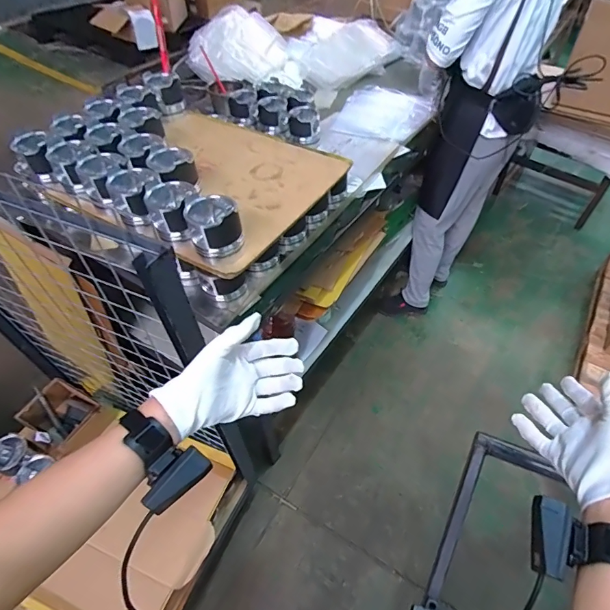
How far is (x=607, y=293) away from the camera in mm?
1731

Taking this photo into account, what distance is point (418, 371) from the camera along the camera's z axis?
1672 millimetres

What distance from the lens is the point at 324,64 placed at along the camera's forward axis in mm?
1539

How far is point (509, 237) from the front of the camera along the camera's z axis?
86.69 inches

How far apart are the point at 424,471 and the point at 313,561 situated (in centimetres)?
49.1

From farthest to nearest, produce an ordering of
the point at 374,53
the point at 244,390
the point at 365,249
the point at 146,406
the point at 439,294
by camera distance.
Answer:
1. the point at 439,294
2. the point at 374,53
3. the point at 365,249
4. the point at 244,390
5. the point at 146,406

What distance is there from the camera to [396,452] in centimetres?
144.9

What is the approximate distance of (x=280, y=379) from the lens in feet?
1.66

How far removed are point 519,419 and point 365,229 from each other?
0.95m

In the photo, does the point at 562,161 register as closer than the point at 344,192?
No

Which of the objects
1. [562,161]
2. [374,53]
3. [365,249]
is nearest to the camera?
[365,249]

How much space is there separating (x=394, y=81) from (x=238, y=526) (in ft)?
6.32

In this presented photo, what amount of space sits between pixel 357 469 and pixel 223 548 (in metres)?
0.51

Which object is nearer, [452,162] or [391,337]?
[452,162]

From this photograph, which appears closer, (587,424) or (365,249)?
(587,424)

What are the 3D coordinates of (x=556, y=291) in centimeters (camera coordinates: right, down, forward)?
(127.8, -6.9, 194.3)

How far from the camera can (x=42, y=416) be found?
123.4 cm

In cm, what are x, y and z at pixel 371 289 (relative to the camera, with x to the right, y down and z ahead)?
(25.4, -5.8, 149.6)

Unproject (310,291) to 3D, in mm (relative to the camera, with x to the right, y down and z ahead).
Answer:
(19, -37, 1183)

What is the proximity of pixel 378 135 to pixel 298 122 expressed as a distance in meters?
0.27

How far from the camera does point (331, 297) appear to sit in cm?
119.4

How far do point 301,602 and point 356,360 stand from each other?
889 millimetres

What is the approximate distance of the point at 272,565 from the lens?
1.23 m
